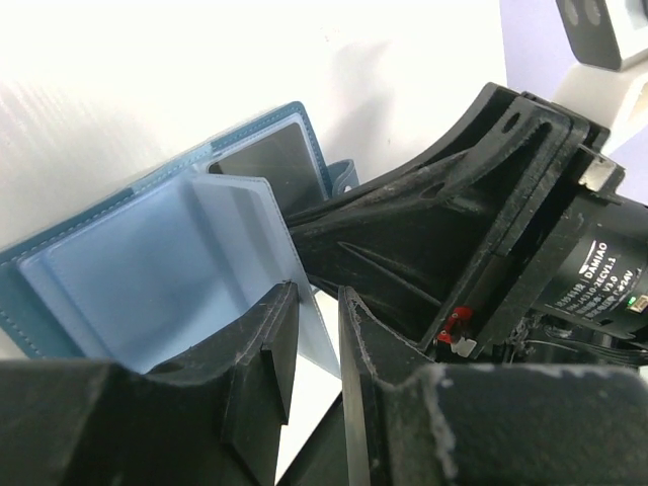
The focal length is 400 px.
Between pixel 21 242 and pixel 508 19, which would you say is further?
pixel 508 19

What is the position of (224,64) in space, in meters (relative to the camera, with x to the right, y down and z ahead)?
(-0.047, -0.083, 0.179)

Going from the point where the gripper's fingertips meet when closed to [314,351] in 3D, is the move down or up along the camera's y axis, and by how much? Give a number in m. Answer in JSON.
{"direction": "down", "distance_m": 0.028}

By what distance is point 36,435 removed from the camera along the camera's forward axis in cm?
3.0

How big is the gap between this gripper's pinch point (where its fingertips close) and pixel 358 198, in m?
0.049

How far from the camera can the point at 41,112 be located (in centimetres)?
13.1

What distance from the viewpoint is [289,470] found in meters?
0.249

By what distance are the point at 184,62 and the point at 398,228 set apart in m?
0.113

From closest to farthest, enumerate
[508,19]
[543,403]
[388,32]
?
[543,403]
[388,32]
[508,19]

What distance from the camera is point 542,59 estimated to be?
446mm

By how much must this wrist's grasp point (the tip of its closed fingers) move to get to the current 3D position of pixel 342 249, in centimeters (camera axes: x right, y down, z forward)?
(1.1, -1.5, 1.6)

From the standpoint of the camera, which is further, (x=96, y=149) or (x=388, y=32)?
(x=388, y=32)

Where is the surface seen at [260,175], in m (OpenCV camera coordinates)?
(-0.032, -0.034, 0.188)

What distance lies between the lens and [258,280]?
6.68 inches

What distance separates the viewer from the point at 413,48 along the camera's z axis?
0.973ft

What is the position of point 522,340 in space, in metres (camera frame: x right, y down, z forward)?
(0.140, 0.067, 0.283)

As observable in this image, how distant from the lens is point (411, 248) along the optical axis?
0.512 feet

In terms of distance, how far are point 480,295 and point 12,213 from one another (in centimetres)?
16.6

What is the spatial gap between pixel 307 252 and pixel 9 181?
10.6 centimetres

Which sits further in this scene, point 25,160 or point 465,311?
point 465,311

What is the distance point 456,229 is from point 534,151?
3.7 centimetres

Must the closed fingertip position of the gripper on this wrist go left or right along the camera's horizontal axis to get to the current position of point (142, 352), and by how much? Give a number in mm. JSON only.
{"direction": "left", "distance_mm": 69}

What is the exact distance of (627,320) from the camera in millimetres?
152

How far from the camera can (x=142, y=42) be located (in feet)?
0.498

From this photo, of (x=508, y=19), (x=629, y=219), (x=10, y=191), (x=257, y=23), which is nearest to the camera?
(x=10, y=191)

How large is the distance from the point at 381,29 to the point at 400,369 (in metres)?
0.256

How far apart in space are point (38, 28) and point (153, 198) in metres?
0.064
